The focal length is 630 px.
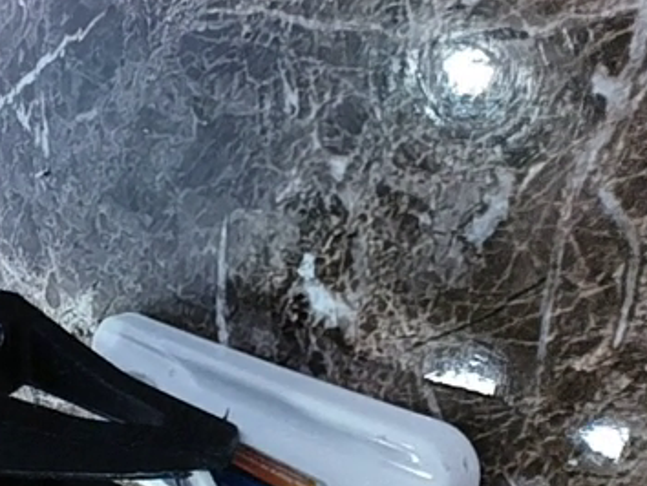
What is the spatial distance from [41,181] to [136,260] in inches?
3.29

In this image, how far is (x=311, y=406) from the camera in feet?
0.412

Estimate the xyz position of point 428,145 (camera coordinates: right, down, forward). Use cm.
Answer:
(2.1, -1.9, 11.9)

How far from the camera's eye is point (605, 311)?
98mm

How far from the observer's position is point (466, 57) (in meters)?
0.111

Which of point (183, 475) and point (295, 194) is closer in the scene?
point (183, 475)

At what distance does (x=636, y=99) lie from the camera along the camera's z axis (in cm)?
9.1

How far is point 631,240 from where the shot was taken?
0.309ft

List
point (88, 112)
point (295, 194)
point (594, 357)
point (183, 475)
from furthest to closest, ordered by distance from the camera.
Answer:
point (88, 112) > point (295, 194) > point (183, 475) > point (594, 357)

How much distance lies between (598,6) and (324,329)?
8.9 centimetres

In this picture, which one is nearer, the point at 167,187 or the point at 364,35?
the point at 364,35

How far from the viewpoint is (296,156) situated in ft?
0.471

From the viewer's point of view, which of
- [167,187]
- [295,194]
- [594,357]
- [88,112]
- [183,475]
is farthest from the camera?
[88,112]

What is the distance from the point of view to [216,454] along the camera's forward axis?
0.119 metres

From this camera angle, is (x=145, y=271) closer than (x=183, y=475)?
No

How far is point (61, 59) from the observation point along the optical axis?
0.741 feet

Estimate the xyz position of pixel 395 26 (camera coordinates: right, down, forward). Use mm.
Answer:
(15, -43, 121)

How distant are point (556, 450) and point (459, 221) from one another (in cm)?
4.6

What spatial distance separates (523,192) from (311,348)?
0.209 feet

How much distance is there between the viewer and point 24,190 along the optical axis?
0.262m

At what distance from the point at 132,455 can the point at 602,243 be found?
0.093 m

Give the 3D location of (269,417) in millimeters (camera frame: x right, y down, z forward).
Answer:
(-11, 38, 131)

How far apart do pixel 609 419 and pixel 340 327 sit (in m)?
0.063
